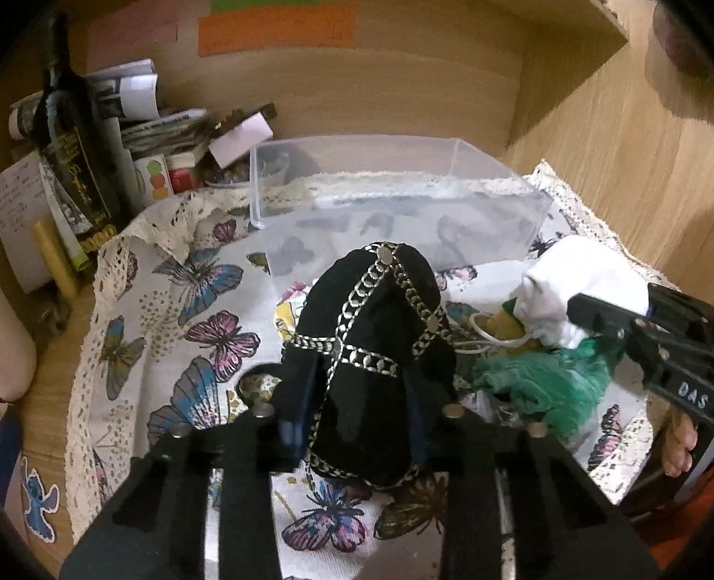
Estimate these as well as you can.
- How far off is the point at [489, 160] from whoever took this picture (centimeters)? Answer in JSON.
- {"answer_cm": 26.9}
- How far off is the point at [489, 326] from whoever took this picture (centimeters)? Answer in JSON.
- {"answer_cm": 19.2}
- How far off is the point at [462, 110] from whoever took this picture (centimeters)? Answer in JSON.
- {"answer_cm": 37.5}
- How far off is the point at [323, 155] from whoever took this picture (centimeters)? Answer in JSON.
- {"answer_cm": 27.6}
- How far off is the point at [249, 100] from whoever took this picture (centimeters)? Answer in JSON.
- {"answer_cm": 28.8}
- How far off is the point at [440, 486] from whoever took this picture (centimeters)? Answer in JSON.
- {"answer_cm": 11.2}
